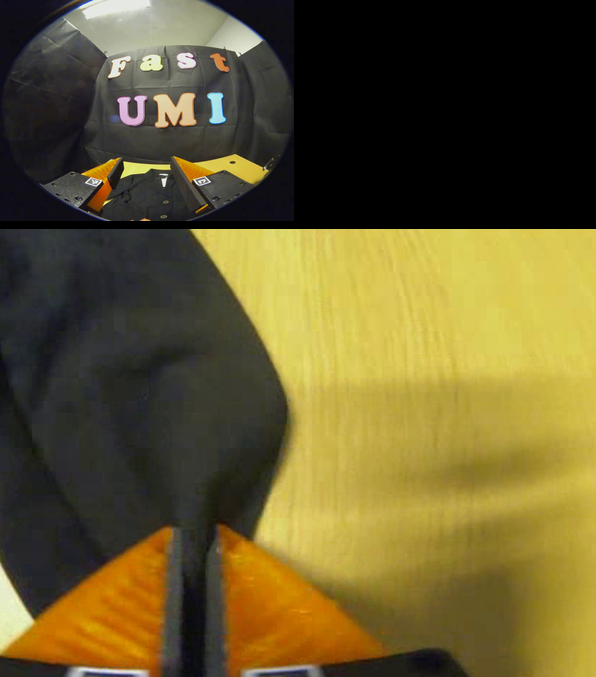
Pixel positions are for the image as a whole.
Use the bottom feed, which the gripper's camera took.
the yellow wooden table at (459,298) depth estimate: 22.7 cm
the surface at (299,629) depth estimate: 9.9 cm
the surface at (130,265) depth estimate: 18.6 cm
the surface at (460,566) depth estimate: 17.6 cm
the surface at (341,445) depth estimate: 18.4 cm
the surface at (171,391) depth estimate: 16.9 cm
